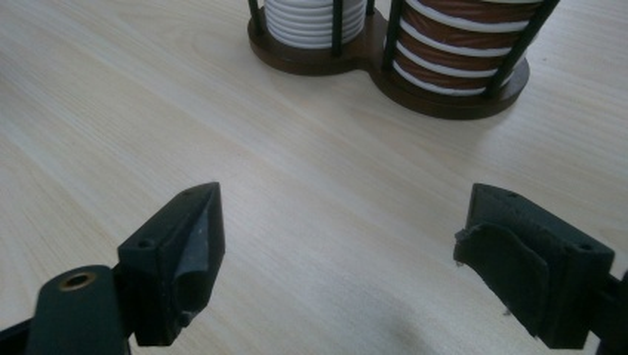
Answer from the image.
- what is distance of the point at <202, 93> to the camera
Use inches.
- The distance between the lens and the point at <202, 93> is 8.9 in.
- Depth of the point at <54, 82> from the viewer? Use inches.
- From the viewpoint of this photo, the point at <54, 82> is 9.5 in away.
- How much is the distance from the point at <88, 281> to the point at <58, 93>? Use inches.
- The distance from the point at <88, 281> to the point at <58, 93> is 9.4 in.
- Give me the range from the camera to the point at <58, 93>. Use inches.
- By my estimate, the point at <58, 93> is 9.2 in from the camera.
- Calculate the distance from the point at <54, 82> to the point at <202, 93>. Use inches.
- Measured in 3D, the distance from the point at <54, 82> to the point at <202, 93> is 4.7 in.
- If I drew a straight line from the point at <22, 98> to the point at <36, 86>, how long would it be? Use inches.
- The real-world distance between the point at <22, 98> and the point at <36, 86> is approximately 0.5 in.
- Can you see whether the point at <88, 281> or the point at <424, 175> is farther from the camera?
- Comparing the point at <88, 281> with the point at <424, 175>, the object at greater depth is the point at <424, 175>.
